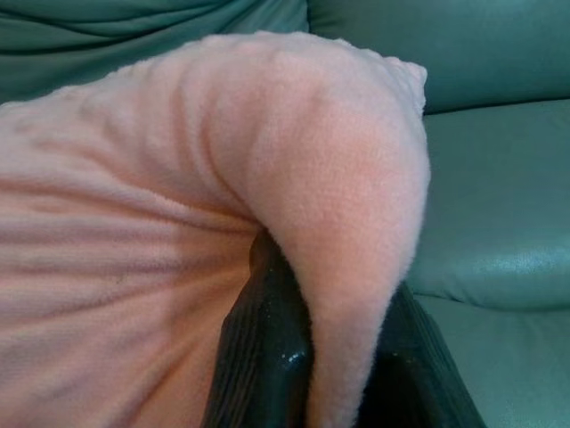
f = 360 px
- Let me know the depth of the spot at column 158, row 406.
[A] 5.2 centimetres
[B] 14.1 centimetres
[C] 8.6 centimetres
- [C]
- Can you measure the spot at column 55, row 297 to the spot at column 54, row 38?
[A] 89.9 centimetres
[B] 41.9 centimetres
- [B]
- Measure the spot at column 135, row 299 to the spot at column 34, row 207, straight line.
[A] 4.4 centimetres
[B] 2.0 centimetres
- [A]
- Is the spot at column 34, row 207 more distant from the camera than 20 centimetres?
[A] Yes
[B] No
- [B]
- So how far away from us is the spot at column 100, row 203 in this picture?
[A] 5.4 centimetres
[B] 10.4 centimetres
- [B]
